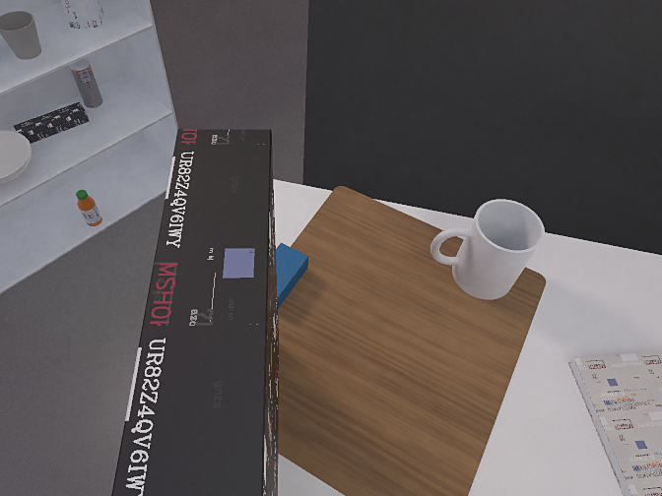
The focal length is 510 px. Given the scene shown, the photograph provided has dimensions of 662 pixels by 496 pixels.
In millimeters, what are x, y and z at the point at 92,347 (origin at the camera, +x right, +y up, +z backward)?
(-631, -264, -1325)

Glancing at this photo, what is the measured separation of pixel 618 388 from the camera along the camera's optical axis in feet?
1.770

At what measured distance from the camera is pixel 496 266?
0.553 meters

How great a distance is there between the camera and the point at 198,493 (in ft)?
0.628

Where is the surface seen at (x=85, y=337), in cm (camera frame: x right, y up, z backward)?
(-65.8, -23.8, -134.1)

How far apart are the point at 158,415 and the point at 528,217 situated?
47.4cm

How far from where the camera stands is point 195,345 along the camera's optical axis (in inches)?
8.90

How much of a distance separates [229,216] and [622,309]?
0.528 metres

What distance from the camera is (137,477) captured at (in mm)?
193

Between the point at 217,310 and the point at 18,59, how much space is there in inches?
47.89

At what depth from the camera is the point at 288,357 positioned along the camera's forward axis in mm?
546

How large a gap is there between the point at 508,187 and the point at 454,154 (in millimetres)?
131

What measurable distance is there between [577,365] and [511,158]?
18.97 inches

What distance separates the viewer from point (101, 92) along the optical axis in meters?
1.508

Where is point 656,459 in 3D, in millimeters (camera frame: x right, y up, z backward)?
(307, -200, -500)

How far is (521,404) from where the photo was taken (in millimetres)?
536

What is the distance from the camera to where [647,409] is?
0.528 meters
